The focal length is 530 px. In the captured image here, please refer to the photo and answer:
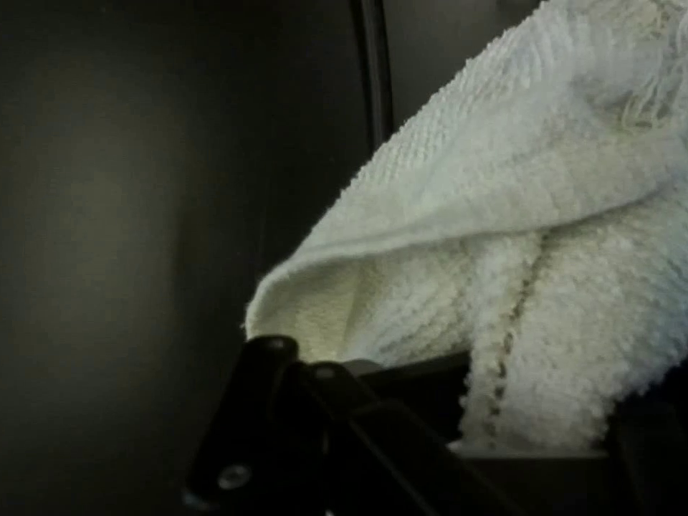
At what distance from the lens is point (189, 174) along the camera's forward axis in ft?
0.738

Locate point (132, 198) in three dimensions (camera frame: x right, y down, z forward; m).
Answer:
(-0.089, -0.025, 0.229)

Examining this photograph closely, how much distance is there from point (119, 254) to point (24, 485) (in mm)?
124

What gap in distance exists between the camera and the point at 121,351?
24.1cm

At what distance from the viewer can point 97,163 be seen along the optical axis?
22.7 centimetres

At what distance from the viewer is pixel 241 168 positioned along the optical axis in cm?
22.2

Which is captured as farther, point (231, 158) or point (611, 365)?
point (231, 158)

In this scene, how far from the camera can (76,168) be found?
0.750ft

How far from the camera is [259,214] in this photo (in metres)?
0.225

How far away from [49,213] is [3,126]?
39 millimetres

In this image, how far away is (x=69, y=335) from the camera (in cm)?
24.2

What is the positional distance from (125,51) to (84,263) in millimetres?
91

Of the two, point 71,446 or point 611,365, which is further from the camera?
point 71,446

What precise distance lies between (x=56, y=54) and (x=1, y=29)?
0.024m

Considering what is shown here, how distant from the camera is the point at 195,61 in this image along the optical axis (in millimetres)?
217

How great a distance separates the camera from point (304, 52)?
0.212 metres

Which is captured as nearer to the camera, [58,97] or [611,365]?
[611,365]

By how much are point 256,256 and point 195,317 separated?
0.129 ft

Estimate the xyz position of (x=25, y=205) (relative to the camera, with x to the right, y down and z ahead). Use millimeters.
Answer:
(-136, -23, 233)

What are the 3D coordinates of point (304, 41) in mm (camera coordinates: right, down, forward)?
(-15, -86, 212)

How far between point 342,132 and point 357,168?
16mm
